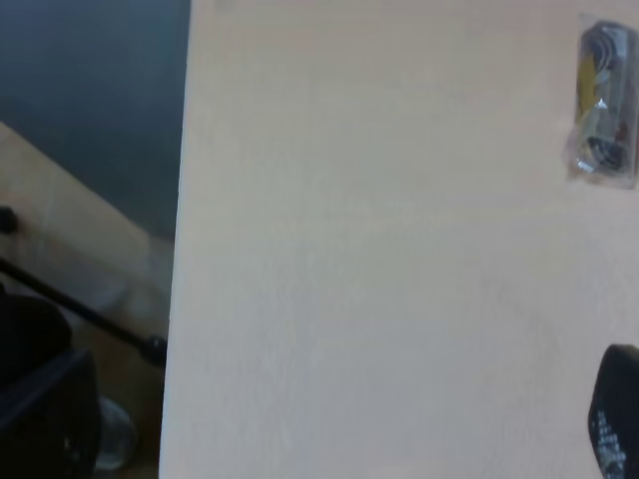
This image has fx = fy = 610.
depth from camera for the point at (167,165)
=> About 40.9 inches.
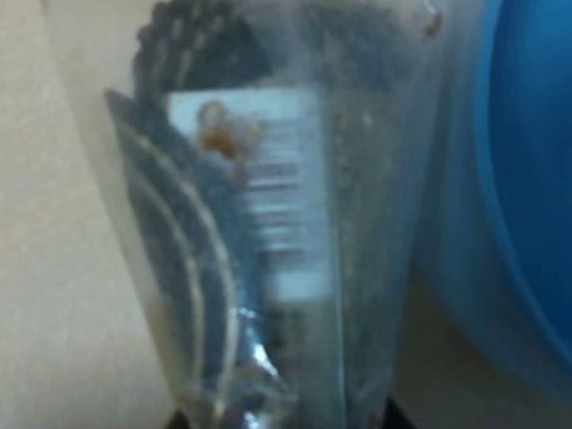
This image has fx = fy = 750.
depth from camera for the point at (454,397)
=> About 6.2 inches.
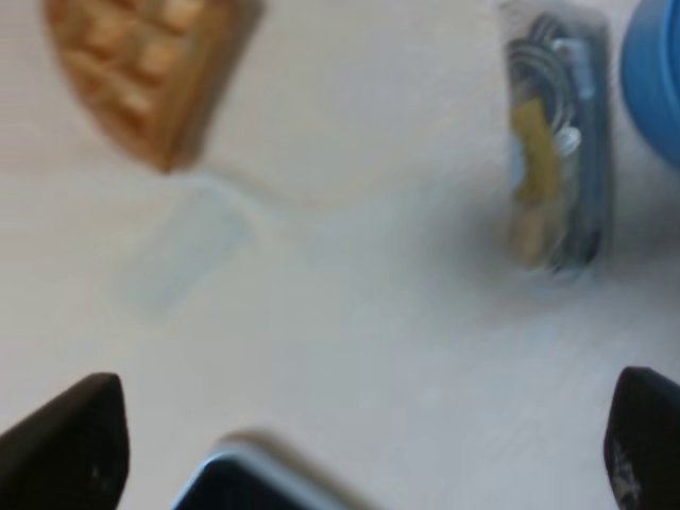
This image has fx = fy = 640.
depth from camera for the point at (476,107)
=> About 10.9 inches.
